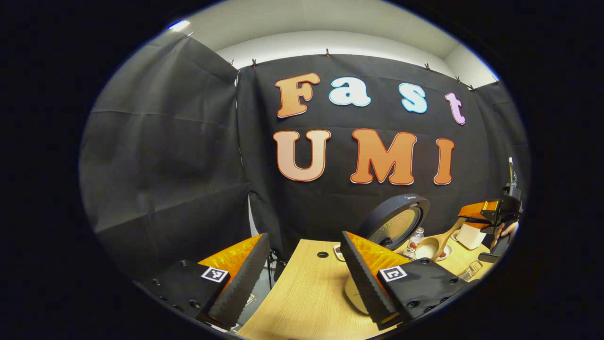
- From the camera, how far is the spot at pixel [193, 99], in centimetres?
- approximately 51.6 centimetres
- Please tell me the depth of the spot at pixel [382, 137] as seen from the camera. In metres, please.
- approximately 0.702 metres
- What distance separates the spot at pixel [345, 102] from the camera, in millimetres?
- approximately 738 millimetres
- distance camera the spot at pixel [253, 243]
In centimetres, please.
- approximately 12.2 centimetres
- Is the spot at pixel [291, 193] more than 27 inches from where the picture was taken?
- yes
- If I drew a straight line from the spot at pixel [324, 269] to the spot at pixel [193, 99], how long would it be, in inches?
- approximately 43.4 inches
